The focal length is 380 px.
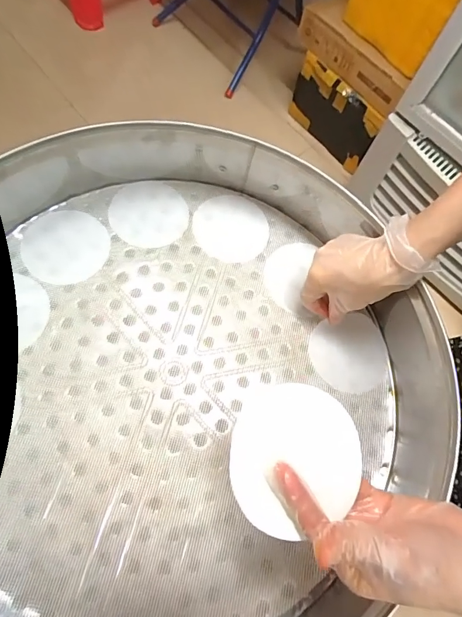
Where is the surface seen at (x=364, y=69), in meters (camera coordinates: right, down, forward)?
(0.382, -0.683, 1.099)

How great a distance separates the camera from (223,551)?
0.356 m

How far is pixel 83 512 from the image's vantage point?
1.157 feet

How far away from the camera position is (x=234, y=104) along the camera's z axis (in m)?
1.444

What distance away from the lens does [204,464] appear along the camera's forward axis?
384 mm

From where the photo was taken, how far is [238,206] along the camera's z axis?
0.506 metres

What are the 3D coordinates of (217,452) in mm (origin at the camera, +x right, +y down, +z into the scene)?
(-13, 146, 389)

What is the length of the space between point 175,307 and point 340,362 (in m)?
0.202

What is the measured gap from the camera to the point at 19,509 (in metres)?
0.344

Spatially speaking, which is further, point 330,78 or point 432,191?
point 330,78

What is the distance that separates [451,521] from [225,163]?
412mm

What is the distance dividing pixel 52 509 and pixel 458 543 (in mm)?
324

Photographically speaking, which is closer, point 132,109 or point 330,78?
point 330,78

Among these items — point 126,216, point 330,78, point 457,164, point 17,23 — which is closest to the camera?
point 126,216

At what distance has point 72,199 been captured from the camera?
0.470 metres

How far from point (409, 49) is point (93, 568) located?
1.267 metres

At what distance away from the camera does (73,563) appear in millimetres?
335

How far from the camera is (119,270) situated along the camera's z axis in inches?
17.68

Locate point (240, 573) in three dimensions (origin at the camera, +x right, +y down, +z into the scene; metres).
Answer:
(0.009, 0.244, 0.354)

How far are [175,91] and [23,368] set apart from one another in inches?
53.91

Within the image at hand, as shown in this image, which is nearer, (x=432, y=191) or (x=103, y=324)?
(x=103, y=324)

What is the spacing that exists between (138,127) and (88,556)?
1.377 feet

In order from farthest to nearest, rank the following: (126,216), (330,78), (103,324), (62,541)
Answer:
(330,78) > (126,216) > (103,324) > (62,541)
